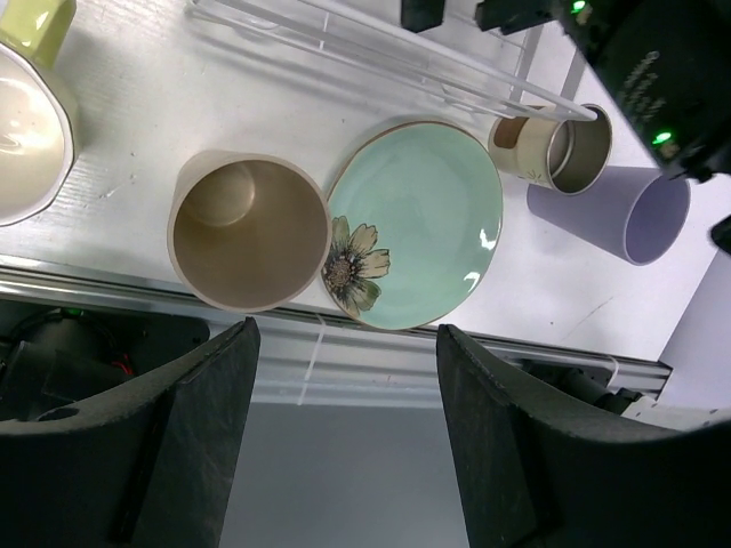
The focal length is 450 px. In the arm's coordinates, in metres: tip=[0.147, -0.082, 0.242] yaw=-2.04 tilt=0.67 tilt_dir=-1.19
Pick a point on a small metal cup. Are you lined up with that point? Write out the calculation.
Small metal cup: pixel (567, 150)
Where the gripper would land if lowered vertically: (217, 194)
Gap right in the picture ~ 0.325 m
Gap up in the picture ~ 0.024 m
Picture right, in the arm's axes = (cos(yaw), sin(yaw)) = (cos(-2.04), sin(-2.04)) = (-0.452, -0.892)
Picture up, in the arm's axes = (-sin(yaw), cos(yaw)) = (0.892, -0.452)
Move = gap right * picture right + gap up * picture up = 0.325 * (-0.452, -0.892) + 0.024 * (0.892, -0.452) = (-0.125, -0.301) m
Goal = tip + move = (0.147, -0.082) + (-0.125, -0.301) = (0.022, -0.383) m
Distance to move = sqrt((-0.125)**2 + (-0.301)**2) = 0.326 m
Lined up (within 0.02 m)? 0.326 >= 0.02, so no
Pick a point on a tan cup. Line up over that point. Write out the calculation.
Tan cup: pixel (246, 234)
Where the gripper would land if lowered vertically: (217, 194)
Gap right in the picture ~ 0.013 m
Gap up in the picture ~ -0.025 m
Picture right, in the arm's axes = (cos(yaw), sin(yaw)) = (cos(-2.04), sin(-2.04)) = (-0.452, -0.892)
Picture up, in the arm's axes = (-sin(yaw), cos(yaw)) = (0.892, -0.452)
Move = gap right * picture right + gap up * picture up = 0.013 * (-0.452, -0.892) + (-0.025) * (0.892, -0.452) = (-0.028, 0.000) m
Goal = tip + move = (0.147, -0.082) + (-0.028, 0.000) = (0.119, -0.082) m
Distance to move = sqrt((-0.028)**2 + 0.000**2) = 0.028 m
Lined up to begin with (within 0.02 m)? 0.028 >= 0.02, so no
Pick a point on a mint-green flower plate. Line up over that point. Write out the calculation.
Mint-green flower plate: pixel (423, 218)
Where the gripper would land if lowered vertically: (217, 194)
Gap right in the picture ~ 0.185 m
Gap up in the picture ~ -0.037 m
Picture right, in the arm's axes = (cos(yaw), sin(yaw)) = (cos(-2.04), sin(-2.04)) = (-0.452, -0.892)
Picture up, in the arm's axes = (-sin(yaw), cos(yaw)) = (0.892, -0.452)
Move = gap right * picture right + gap up * picture up = 0.185 * (-0.452, -0.892) + (-0.037) * (0.892, -0.452) = (-0.117, -0.148) m
Goal = tip + move = (0.147, -0.082) + (-0.117, -0.148) = (0.030, -0.230) m
Distance to move = sqrt((-0.117)**2 + (-0.148)**2) = 0.189 m
Lined up to begin with (within 0.02 m)? 0.189 >= 0.02, so no
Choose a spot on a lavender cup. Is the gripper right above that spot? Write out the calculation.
Lavender cup: pixel (645, 211)
Where the gripper would land if lowered vertically: (217, 194)
Gap right in the picture ~ 0.385 m
Gap up in the picture ~ -0.032 m
Picture right, in the arm's axes = (cos(yaw), sin(yaw)) = (cos(-2.04), sin(-2.04)) = (-0.452, -0.892)
Picture up, in the arm's axes = (-sin(yaw), cos(yaw)) = (0.892, -0.452)
Move = gap right * picture right + gap up * picture up = 0.385 * (-0.452, -0.892) + (-0.032) * (0.892, -0.452) = (-0.203, -0.329) m
Goal = tip + move = (0.147, -0.082) + (-0.203, -0.329) = (-0.056, -0.411) m
Distance to move = sqrt((-0.203)**2 + (-0.329)**2) = 0.387 m
Lined up (within 0.02 m)? 0.387 >= 0.02, so no
